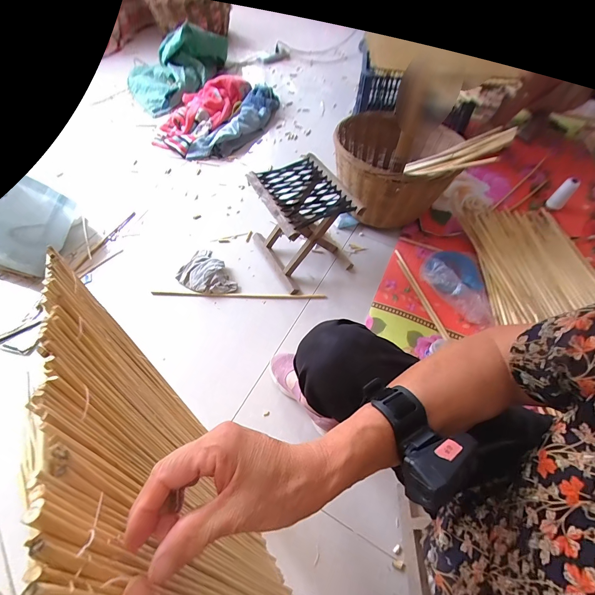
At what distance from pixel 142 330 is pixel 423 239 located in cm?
95.0

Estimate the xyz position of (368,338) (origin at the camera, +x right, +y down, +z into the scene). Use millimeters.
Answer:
(81, 47, 351)

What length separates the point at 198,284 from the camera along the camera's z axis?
0.92m

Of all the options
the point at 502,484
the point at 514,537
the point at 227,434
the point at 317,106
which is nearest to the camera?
the point at 227,434

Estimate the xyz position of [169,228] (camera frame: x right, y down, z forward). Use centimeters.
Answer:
(-44.7, -24.1, 107.5)

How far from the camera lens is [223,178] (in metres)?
1.20

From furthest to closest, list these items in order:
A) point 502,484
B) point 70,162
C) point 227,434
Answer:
1. point 70,162
2. point 502,484
3. point 227,434

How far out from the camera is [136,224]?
106.5cm

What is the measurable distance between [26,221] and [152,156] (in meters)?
0.55

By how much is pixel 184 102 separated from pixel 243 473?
5.200ft

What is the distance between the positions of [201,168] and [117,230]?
1.353 feet

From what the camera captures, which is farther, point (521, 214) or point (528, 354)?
point (521, 214)

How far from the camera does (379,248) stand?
43.59 inches

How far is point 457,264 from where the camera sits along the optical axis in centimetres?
101.2

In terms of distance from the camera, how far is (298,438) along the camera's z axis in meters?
0.74

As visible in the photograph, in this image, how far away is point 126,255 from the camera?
1.01 m

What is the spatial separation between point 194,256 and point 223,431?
857 mm

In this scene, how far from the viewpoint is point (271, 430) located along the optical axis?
2.415 ft

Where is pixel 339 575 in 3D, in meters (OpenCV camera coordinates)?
(0.081, 0.542, 0.599)

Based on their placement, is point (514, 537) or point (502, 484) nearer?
point (514, 537)

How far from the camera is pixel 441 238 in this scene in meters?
1.08

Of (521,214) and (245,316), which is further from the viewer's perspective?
(521,214)

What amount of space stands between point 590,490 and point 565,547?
0.04 meters
